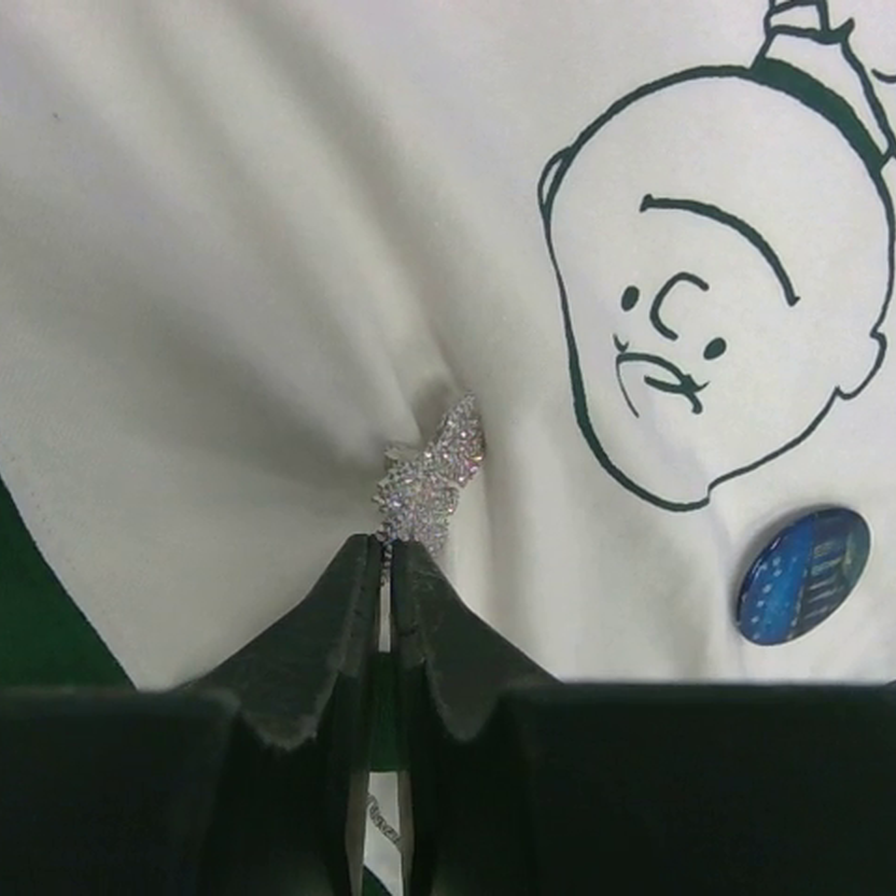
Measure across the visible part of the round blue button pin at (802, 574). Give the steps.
True size ≈ 4.4 cm
Edge pixels: (742, 635), (859, 518)
Size in the image = √((859 − 742)² + (635 − 518)²) = 165 px
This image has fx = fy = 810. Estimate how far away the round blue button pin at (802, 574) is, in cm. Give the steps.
Depth = focal length × true size / size in the image = 810 × 4.4 / 165 = 21.6 cm
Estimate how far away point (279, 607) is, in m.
0.177
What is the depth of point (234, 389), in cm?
15.2
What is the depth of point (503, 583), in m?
0.190
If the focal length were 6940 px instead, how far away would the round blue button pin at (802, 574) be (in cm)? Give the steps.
Depth = focal length × true size / size in the image = 6940 × 4.4 / 165 = 185.1 cm
